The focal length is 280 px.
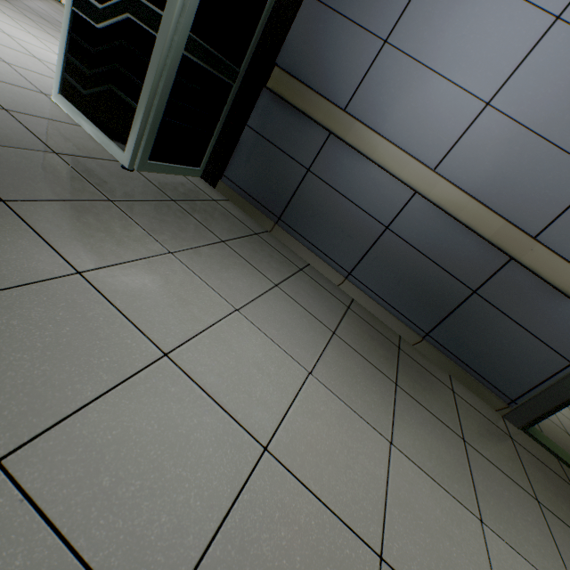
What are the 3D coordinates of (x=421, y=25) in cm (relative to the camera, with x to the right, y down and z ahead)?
(90, -171, 188)

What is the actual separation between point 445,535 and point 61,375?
4.99 ft

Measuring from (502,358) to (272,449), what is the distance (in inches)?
83.1

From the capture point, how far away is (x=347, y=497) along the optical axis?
1.03 m

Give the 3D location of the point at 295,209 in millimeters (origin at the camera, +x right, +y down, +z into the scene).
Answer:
(92, -673, 2547)

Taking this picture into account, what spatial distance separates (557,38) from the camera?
1.66 meters

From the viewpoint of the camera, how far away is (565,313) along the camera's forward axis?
1.99 meters

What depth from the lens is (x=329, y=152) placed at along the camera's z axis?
7.57ft

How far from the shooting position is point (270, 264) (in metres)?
2.16

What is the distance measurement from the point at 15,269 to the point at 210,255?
0.94 meters

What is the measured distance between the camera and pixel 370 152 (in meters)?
2.14

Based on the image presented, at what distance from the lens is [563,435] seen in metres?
2.72

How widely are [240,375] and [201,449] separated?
340 millimetres

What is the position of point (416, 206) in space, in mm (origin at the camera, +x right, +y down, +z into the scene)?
(1000, -600, 2170)

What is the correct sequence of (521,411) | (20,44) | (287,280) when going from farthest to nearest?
(20,44)
(521,411)
(287,280)

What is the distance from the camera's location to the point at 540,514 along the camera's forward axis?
1576 mm

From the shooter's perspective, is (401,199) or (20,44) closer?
(401,199)

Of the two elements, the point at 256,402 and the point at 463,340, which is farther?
the point at 463,340

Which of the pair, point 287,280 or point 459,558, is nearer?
point 459,558

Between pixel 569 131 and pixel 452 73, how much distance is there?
0.79 metres

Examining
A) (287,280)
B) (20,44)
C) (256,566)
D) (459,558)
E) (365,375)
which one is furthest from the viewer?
(20,44)

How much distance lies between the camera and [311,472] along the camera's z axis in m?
1.03

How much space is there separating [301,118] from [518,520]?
9.48 ft
